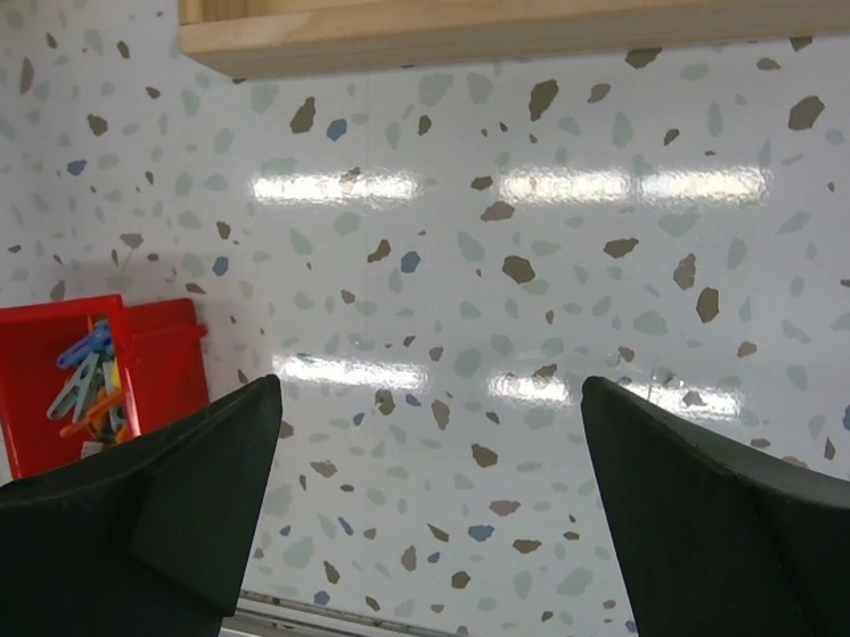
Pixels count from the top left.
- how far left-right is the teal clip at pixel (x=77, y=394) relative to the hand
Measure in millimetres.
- 263 mm left
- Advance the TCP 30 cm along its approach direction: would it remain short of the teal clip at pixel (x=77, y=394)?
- no
